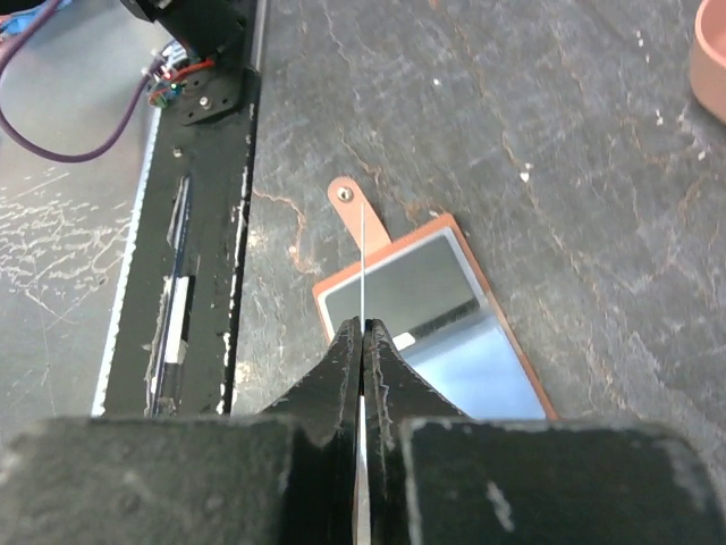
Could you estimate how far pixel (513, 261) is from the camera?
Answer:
approx. 282 mm
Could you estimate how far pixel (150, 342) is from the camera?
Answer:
approx. 379 mm
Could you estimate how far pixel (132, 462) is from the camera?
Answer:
approx. 32 mm
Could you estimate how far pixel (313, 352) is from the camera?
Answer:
approx. 316 mm
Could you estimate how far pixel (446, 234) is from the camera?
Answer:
approx. 297 mm
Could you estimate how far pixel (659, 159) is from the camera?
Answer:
approx. 268 mm
